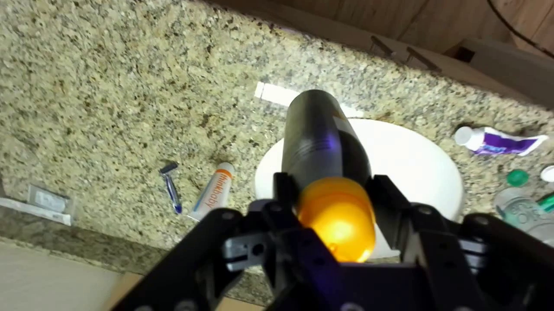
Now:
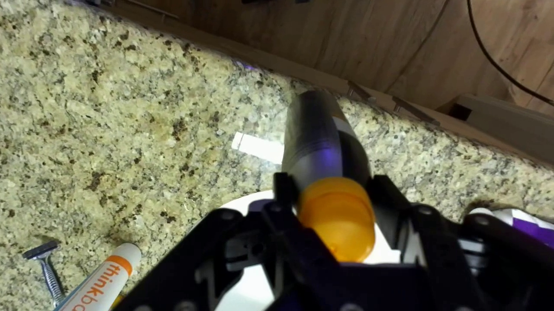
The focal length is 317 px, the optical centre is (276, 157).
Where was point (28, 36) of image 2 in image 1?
[164, 23]
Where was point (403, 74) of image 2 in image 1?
[414, 21]
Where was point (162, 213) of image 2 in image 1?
[249, 140]
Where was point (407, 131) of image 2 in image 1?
[418, 77]
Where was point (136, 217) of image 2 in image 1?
[231, 144]
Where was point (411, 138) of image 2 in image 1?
[421, 82]
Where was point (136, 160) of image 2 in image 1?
[234, 105]
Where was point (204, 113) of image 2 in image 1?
[282, 71]
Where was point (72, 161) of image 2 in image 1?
[189, 108]
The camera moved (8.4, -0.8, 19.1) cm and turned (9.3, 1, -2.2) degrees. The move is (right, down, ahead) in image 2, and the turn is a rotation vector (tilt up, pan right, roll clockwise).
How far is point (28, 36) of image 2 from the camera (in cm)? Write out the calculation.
In image 1: (164, 23)
Lens distortion: small
Without the rotation = (164, 23) rotated by (-9.3, -1, 2.2) degrees = (168, 76)
Disparity in x = 168 - 28 = 140 px
Pixels from centre = 168 - 276 = -108 px
Depth = (focal length × move right - pixels from centre × move ahead) / disparity = (317 × 8.4 - (-108) × 19.1) / 140 = (2662.8 - (-2062.8)) / 140 = 4725.6 / 140 = 33.8 cm
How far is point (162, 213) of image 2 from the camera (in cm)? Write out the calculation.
In image 1: (249, 140)
Lens distortion: small
Without the rotation = (249, 140) rotated by (-9.3, -1, 2.2) degrees = (243, 190)
Disparity in x = 243 - 162 = 81 px
Pixels from centre = 243 - 276 = -33 px
Depth = (focal length × move right - pixels from centre × move ahead) / disparity = (317 × 8.4 - (-33) × 19.1) / 81 = (2662.8 - (-630.3)) / 81 = 3293.1 / 81 = 40.7 cm
